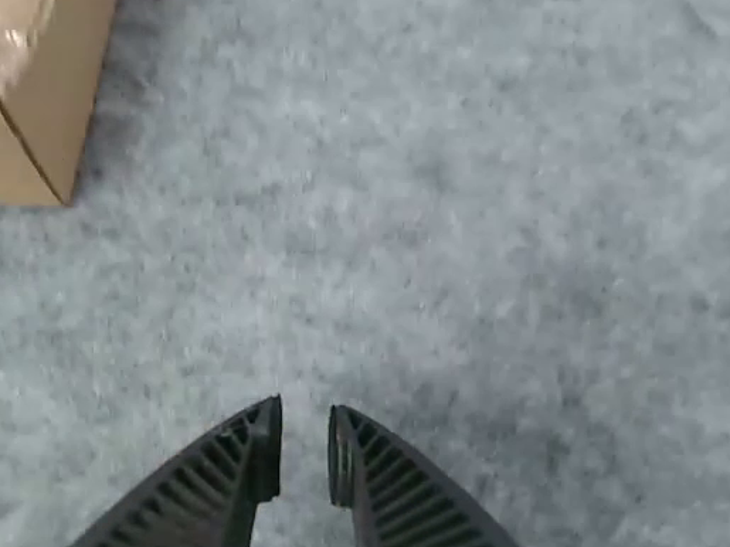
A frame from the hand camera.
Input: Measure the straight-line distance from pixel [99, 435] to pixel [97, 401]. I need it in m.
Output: About 0.010 m.
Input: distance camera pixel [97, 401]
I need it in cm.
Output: About 18.1 cm.
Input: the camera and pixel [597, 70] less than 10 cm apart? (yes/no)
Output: No.
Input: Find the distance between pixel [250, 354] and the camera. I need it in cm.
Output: About 19.1 cm.
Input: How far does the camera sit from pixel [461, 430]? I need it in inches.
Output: About 7.3 in.
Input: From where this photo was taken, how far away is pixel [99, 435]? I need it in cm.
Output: About 17.7 cm.
